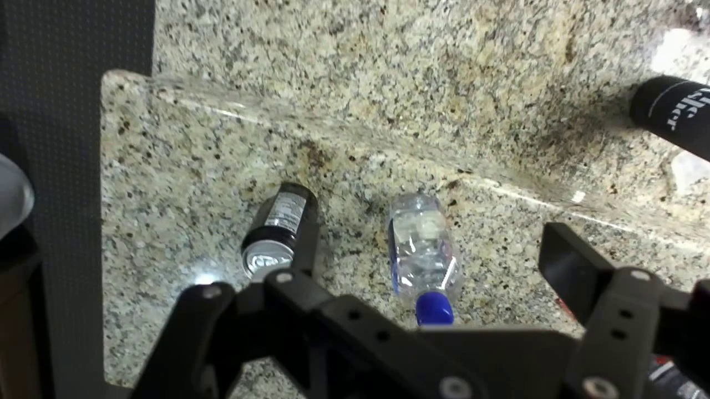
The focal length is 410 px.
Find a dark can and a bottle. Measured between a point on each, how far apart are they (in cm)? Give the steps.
Dark can: at (284, 231), depth ≈ 38.2 cm
Bottle: at (422, 251), depth ≈ 38.4 cm
Difference across the image ≈ 13.1 cm
Depth difference = 38.4 - 38.2 = 0.2 cm
Distance = sqrt(difference across the image^2 + depth difference^2) = sqrt(13.1^2 + 0.2^2) = 13.1 cm
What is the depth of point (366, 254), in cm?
52.2
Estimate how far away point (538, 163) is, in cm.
58.3
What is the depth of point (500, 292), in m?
0.54
